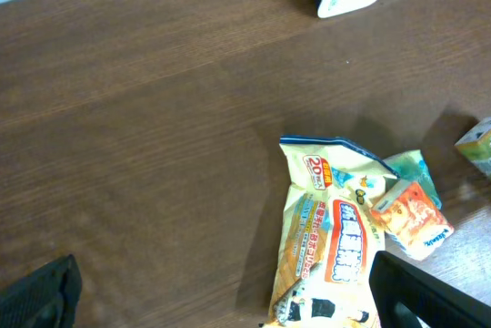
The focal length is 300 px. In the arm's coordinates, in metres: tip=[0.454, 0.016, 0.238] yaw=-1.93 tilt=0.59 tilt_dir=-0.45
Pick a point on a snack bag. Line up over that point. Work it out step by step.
Snack bag: pixel (332, 240)
Spot straight below the gripper: (213, 222)
Error right in the picture ≈ 0.117 m
Error up in the picture ≈ -0.014 m
Picture right, in the arm's axes = (cos(yaw), sin(yaw)) = (cos(-1.93), sin(-1.93)) = (-0.352, -0.936)
Picture up, in the arm's axes = (-sin(yaw), cos(yaw)) = (0.936, -0.352)
Move = error right × picture right + error up × picture up = 0.117 × (-0.352, -0.936) + (-0.014) × (0.936, -0.352) = (-0.054, -0.105) m
Target = tip + move = (0.454, 0.016) + (-0.054, -0.105) = (0.400, -0.089) m
Distance to move = √((-0.054)² + (-0.105)²) = 0.118 m
Lined up to begin with (within 0.02 m)? 0.118 ≥ 0.02, so no
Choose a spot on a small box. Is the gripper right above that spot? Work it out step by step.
Small box: pixel (487, 145)
Spot straight below the gripper: (213, 222)
Error right in the picture ≈ 0.316 m
Error up in the picture ≈ 0.090 m
Picture right, in the arm's axes = (cos(yaw), sin(yaw)) = (cos(-1.93), sin(-1.93)) = (-0.352, -0.936)
Picture up, in the arm's axes = (-sin(yaw), cos(yaw)) = (0.936, -0.352)
Move = error right × picture right + error up × picture up = 0.316 × (-0.352, -0.936) + 0.090 × (0.936, -0.352) = (-0.027, -0.327) m
Target = tip + move = (0.454, 0.016) + (-0.027, -0.327) = (0.427, -0.311) m
Distance to move = √((-0.027)² + (-0.327)²) = 0.328 m
Lined up (within 0.02 m)? 0.328 ≥ 0.02, so no
